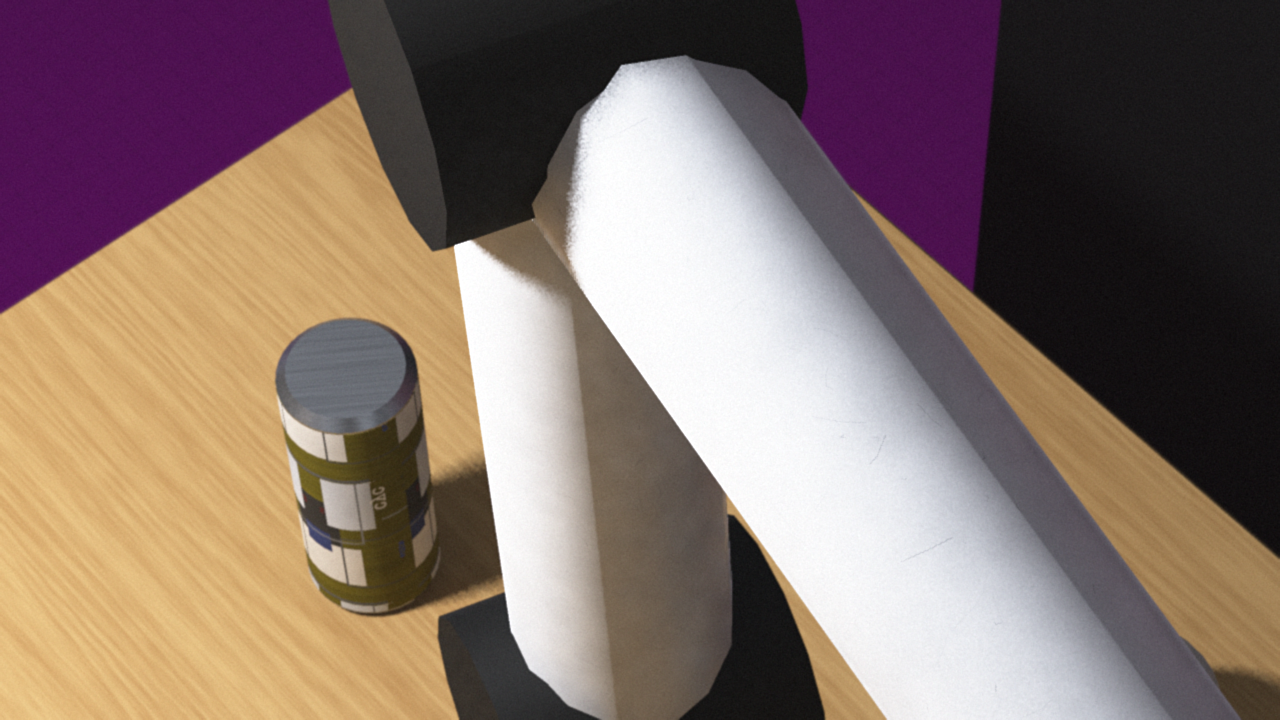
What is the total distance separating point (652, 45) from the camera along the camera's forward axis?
2.901 feet

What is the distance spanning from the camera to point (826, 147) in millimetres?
2470

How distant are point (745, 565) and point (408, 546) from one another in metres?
0.249

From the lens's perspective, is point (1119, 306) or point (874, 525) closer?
point (874, 525)

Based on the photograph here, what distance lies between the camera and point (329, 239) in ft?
4.881

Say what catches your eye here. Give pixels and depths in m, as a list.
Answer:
- can (359, 463): 1.287 m

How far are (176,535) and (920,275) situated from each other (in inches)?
13.09

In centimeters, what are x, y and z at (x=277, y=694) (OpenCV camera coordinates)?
(-14.2, 13.1, 135.6)

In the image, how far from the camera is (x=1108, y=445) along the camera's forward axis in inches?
55.80

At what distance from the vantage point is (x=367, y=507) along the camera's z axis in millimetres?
1311

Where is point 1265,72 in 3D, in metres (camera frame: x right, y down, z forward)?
(0.319, -0.147, 1.764)

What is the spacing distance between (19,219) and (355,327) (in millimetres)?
1203

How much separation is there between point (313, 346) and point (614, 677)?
0.255 metres

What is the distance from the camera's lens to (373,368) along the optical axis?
128.2cm

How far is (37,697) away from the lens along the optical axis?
135.8 centimetres

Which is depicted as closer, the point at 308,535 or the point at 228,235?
the point at 308,535

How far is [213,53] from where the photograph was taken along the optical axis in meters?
2.533

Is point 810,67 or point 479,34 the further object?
point 810,67
